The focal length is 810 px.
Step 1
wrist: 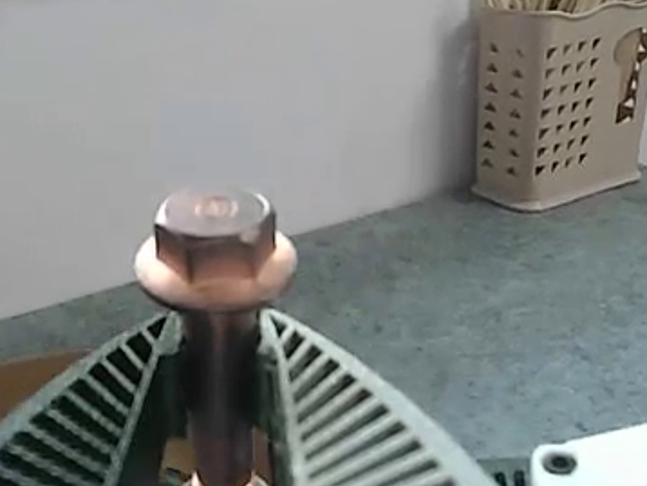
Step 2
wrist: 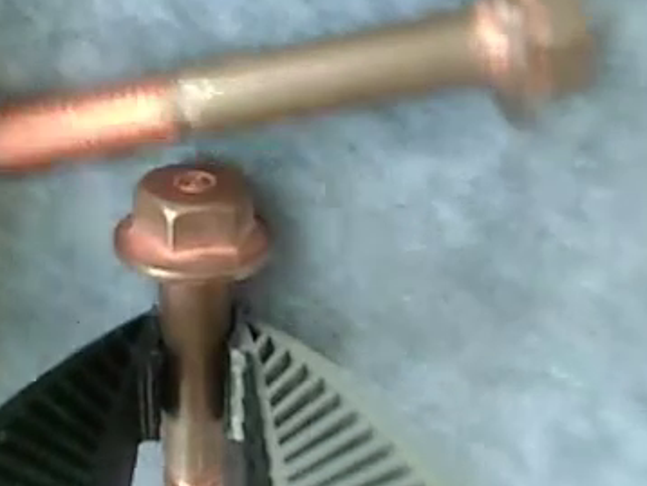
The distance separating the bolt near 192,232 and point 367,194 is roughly 2.9 centimeters.
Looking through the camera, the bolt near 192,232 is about 10.4 centimeters away.
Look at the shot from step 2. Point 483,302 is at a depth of 12.8 centimeters.
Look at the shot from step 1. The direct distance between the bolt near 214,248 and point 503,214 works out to 58.9 centimeters.
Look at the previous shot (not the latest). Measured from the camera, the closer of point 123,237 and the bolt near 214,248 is the bolt near 214,248.
